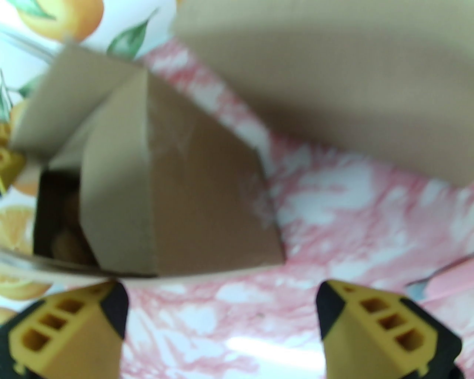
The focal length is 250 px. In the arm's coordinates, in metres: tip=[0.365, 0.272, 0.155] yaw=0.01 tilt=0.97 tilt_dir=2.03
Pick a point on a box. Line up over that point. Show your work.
Box: pixel (170, 187)
Where the gripper would land: (310, 276)
Offset right in the picture ≈ -0.034 m
Offset up in the picture ≈ 0.055 m
Picture right, in the arm's axes = (cos(yaw), sin(yaw)) = (cos(0.01), sin(0.01)) = (1.000, 0.010)
Picture up, in the arm's axes = (-sin(yaw), cos(yaw)) = (-0.010, 1.000)
Move = offset right · picture right + offset up · picture up = -0.034 · (1.000, 0.010) + 0.055 · (-0.010, 1.000) = (-0.035, 0.055) m
New position = tip + move = (0.365, 0.272) + (-0.035, 0.055) = (0.330, 0.327) m
Length of the move = √((-0.035)² + 0.055²) = 0.065 m
Lined up before moving (within 0.02 m)? 0.065 ≥ 0.02, so no
